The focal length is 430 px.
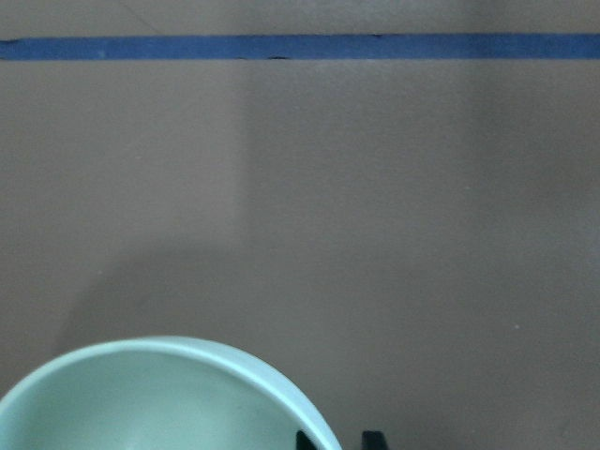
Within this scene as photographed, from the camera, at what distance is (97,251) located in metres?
0.190

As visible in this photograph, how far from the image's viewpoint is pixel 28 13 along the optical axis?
19.1cm

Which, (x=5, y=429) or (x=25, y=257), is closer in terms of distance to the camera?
(x=5, y=429)

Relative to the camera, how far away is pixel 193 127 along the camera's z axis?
0.605ft

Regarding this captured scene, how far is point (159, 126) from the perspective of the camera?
0.186 meters

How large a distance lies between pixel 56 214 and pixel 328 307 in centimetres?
12.6

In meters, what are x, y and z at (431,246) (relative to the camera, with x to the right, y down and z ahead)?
(0.053, 0.009, 0.175)

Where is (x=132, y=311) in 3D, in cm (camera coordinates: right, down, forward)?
(-7.4, 3.8, 18.9)

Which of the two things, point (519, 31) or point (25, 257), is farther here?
point (25, 257)

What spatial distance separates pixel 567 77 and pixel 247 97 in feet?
0.417

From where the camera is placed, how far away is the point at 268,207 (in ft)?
0.597

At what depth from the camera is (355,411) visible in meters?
0.180

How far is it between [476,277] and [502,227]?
2.3 cm

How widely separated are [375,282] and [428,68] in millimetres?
89

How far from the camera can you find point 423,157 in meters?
0.175

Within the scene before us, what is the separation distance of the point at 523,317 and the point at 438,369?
40 mm

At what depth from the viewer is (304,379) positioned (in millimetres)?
182

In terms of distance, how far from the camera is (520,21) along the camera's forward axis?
0.558 feet

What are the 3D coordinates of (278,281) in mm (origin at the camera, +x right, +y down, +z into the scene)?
(-9, 24, 182)

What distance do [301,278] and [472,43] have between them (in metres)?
0.117
